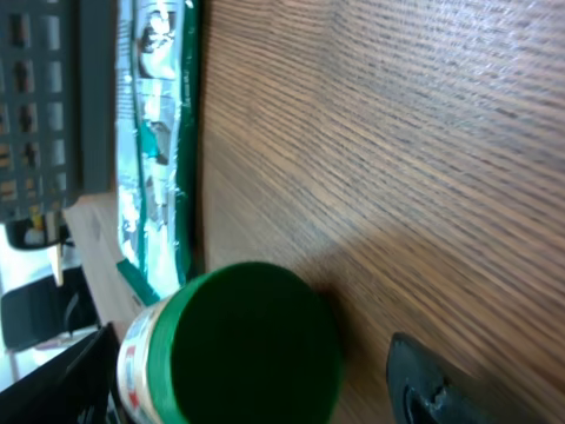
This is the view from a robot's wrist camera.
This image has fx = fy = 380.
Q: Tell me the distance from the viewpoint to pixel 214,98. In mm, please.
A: 202 millimeters
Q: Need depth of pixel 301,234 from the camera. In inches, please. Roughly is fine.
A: 6 inches
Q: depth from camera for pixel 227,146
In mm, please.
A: 197 millimeters
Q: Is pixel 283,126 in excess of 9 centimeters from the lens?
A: Yep
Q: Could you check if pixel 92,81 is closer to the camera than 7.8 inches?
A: Nope
